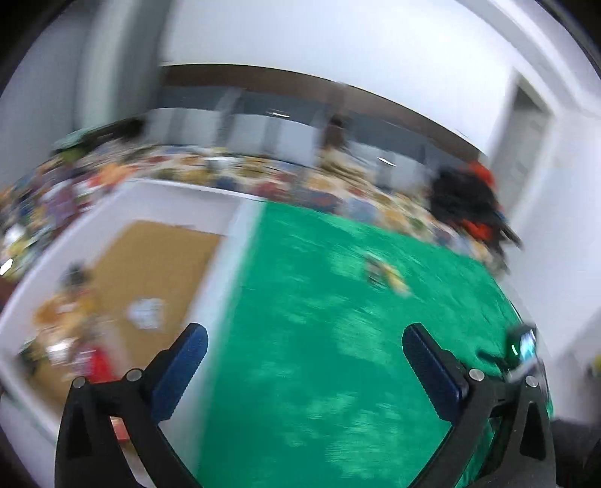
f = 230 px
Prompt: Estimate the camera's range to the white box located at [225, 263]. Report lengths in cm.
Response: 28.2cm

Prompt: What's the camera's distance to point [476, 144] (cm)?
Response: 133.6cm

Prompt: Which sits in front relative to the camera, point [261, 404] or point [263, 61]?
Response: point [261, 404]

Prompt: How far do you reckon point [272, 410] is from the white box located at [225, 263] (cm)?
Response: 19.7cm

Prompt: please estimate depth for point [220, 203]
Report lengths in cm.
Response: 43.6cm

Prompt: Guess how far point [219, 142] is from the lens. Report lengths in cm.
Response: 118.7cm

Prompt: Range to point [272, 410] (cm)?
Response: 24.3cm

